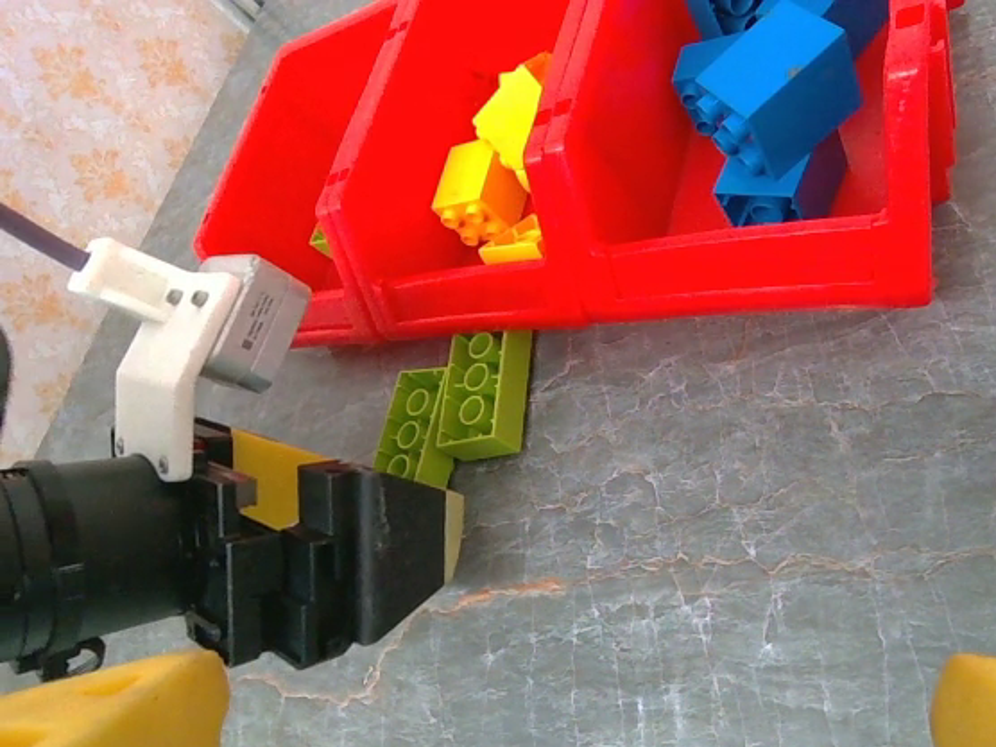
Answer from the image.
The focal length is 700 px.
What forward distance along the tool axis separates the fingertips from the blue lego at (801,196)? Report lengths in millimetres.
184 millimetres.

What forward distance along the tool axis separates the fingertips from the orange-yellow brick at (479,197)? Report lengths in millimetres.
273 millimetres.

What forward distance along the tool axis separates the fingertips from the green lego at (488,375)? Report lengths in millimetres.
213 millimetres.

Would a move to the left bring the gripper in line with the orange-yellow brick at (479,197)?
Yes.

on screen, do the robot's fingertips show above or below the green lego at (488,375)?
Below.

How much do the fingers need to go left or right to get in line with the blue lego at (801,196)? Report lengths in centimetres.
8 centimetres to the right.

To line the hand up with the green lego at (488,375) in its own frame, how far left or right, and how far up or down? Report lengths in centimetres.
4 centimetres to the left, 4 centimetres down.

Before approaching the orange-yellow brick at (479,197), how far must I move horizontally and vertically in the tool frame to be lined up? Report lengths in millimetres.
48 millimetres to the left, 24 millimetres up.

